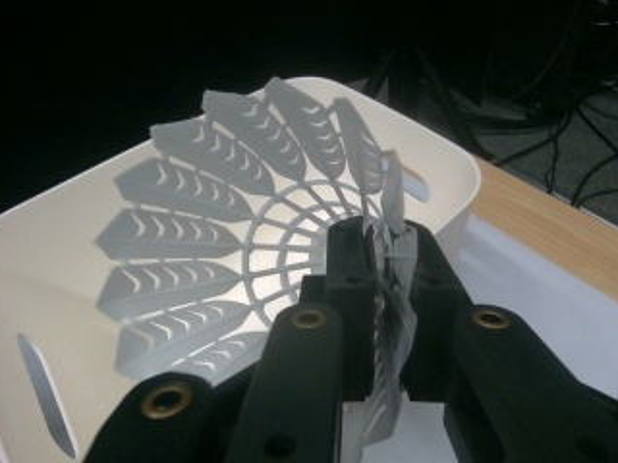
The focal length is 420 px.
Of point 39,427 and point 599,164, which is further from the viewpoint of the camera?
point 599,164

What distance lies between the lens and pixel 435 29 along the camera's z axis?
4.331ft

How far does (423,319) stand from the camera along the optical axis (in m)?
0.08

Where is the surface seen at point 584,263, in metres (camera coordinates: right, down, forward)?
(0.256, 0.030, 0.374)

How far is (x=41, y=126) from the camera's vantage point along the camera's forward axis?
1.06m

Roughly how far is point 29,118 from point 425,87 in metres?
1.18

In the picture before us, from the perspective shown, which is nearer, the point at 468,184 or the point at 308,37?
the point at 468,184

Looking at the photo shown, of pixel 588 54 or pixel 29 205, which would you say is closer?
pixel 29 205

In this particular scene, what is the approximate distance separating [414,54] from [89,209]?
132.6 cm

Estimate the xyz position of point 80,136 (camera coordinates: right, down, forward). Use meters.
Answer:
(-0.597, -0.250, 1.130)

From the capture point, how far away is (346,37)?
4.540 feet

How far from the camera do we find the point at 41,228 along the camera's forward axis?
0.27 metres

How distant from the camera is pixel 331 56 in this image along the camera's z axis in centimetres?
140.1

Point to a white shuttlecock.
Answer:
[244, 251]

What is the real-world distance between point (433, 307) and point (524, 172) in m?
1.45

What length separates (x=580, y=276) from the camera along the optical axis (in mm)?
366

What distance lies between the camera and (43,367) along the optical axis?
0.870 feet

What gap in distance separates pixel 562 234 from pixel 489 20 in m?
1.05
